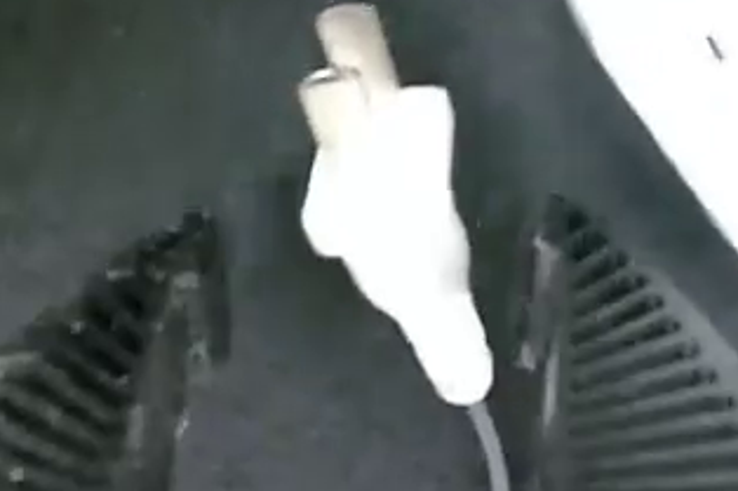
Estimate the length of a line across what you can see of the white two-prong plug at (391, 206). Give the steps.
Physical span ≈ 1.8 cm
Opposite edges: (301, 221), (454, 197)
Span in pixels = sqrt((454 - 301)^2 + (221 - 197)^2) = 155 px
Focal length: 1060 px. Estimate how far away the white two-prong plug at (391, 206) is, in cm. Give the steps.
Depth = focal length * physical span / span in pixels = 1060 * 1.8 / 155 = 12.3 cm
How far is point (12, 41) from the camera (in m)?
0.124
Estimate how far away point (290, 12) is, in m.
0.121
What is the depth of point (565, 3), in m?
0.119
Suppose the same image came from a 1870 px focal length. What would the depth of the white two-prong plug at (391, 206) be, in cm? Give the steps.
Depth = focal length * physical span / span in pixels = 1870 * 1.8 / 155 = 21.7 cm
